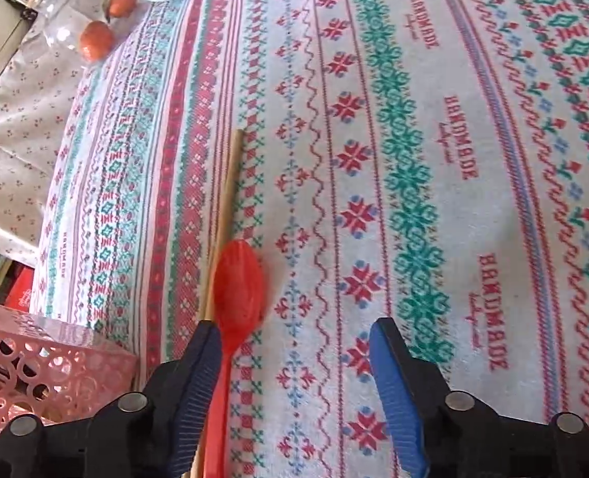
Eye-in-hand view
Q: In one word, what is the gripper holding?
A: Nothing
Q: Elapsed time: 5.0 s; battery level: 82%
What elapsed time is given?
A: The elapsed time is 5.0 s.
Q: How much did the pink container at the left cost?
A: I can't tell its price from the photo.
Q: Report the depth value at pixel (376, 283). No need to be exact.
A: 0.14 m.
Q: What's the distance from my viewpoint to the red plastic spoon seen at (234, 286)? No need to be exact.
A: 0.17 m.
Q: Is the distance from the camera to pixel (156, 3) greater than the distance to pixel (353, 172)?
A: Yes.
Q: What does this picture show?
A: A two-fingered gripper is above a patterned tablecloth with a red spoon and a thin wooden stick lying side by side, and part of a pink perforated container at the left.
